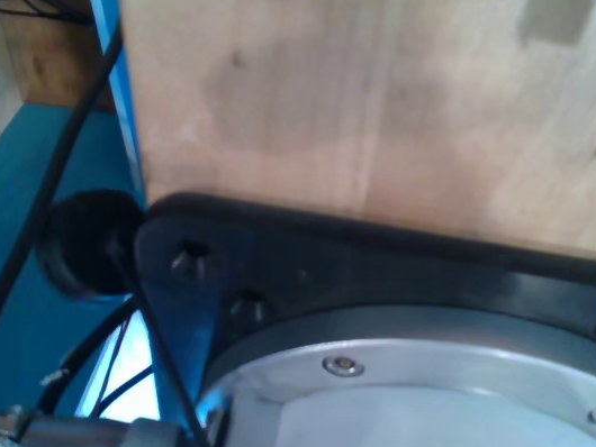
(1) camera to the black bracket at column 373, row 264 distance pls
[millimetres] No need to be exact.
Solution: About 123 millimetres from the camera.
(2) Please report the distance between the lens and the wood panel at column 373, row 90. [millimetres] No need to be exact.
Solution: I'd estimate 102 millimetres.
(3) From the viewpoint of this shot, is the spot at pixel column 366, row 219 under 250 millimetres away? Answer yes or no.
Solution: Yes
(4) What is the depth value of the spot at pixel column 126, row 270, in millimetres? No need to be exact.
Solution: Maybe 137 millimetres.
